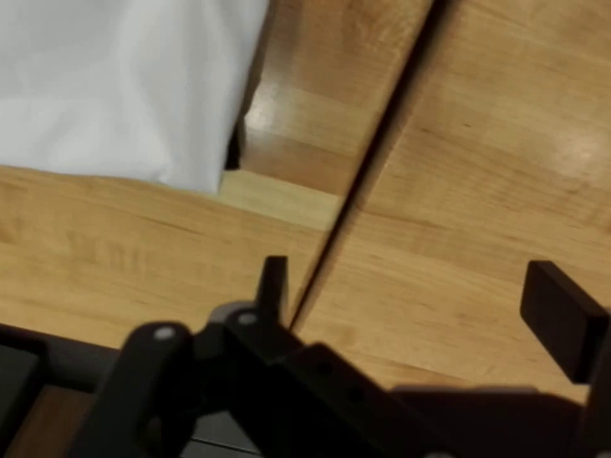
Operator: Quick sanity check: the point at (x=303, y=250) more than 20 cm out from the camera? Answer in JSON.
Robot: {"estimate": true}
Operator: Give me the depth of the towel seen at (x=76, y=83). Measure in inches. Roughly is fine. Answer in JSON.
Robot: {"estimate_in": 8}
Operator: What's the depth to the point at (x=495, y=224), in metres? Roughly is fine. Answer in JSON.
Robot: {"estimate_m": 0.25}
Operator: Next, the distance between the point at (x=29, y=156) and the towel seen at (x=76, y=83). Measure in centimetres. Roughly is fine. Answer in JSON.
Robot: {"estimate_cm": 4}
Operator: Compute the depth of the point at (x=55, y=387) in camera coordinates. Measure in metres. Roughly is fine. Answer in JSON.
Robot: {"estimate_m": 2.36}
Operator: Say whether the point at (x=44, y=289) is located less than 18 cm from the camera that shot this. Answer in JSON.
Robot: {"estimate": false}
